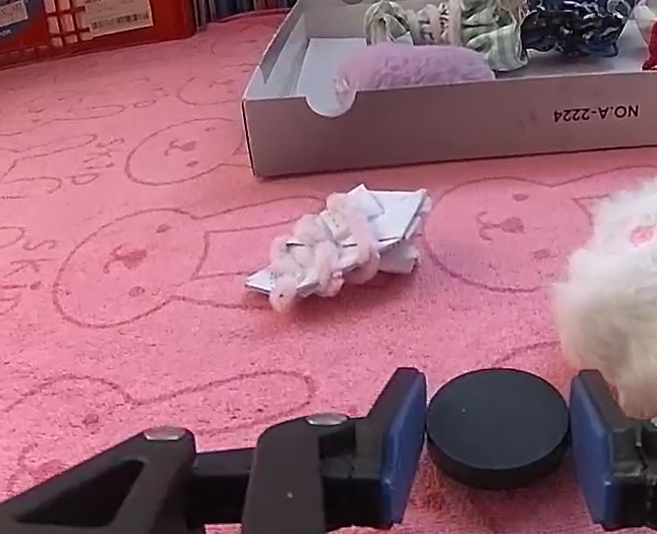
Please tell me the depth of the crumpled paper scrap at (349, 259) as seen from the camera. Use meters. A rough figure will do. 0.23m
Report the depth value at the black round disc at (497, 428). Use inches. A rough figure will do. 6in
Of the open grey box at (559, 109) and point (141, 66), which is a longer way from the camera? Point (141, 66)
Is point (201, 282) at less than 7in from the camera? Nope
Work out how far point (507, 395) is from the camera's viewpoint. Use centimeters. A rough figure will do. 16cm
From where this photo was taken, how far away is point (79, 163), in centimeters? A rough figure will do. 37cm
